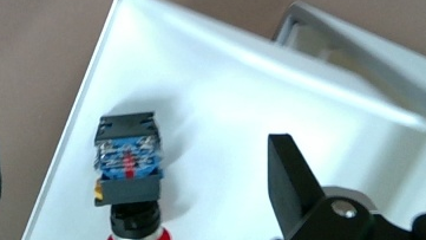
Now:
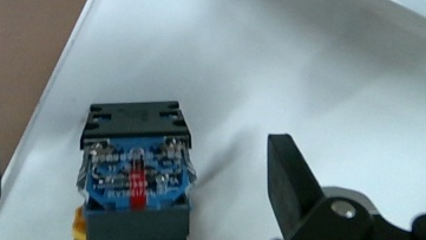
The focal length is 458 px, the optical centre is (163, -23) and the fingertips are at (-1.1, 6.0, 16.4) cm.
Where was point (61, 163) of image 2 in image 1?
[85, 152]
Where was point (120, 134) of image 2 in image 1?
[117, 136]
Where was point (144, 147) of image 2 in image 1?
[131, 143]
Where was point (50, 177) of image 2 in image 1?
[79, 161]
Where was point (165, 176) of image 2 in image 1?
[144, 159]
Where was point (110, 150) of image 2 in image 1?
[111, 146]
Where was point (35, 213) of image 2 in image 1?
[72, 182]
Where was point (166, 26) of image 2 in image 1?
[144, 67]
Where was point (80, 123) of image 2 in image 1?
[98, 126]
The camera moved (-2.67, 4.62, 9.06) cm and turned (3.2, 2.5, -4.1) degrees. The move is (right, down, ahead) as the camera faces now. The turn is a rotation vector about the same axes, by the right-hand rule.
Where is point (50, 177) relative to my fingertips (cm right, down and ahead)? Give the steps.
Same point in image 1: (79, 161)
Lens distortion: small
Without the rotation = (79, 161) rotated by (-3.2, -2.5, 4.1) degrees = (41, 186)
Parallax in x = 41 - 50 = -9 px, too small to triangulate
Estimated depth: about 20.5 cm
Right of the camera: about -5.1 cm
Down from the camera: about 9.1 cm
Offset = (right, down, depth) - fingertips = (-5.1, 9.1, 20.5) - (-1.1, 6.0, 16.4) = (-4.0, 3.1, 4.1) cm
Between the fingers? no
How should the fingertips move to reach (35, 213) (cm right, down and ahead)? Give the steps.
Same point in image 1: (72, 182)
Lens distortion: small
Without the rotation = (72, 182) rotated by (-3.2, -2.5, 4.1) degrees = (32, 208)
Parallax in y = 208 - 213 = -5 px, too small to triangulate
Estimated depth: about 20.6 cm
Right of the camera = (x - centre x) * depth / focal length = (35 - 163) * 20.6 / 458 = -5.8 cm
Down from the camera = (y - centre y) * depth / focal length = (213 - (-23)) * 20.6 / 458 = 10.6 cm
Offset = (right, down, depth) - fingertips = (-5.8, 10.6, 20.6) - (-1.1, 6.0, 16.4) = (-4.7, 4.6, 4.2) cm
Between the fingers? no
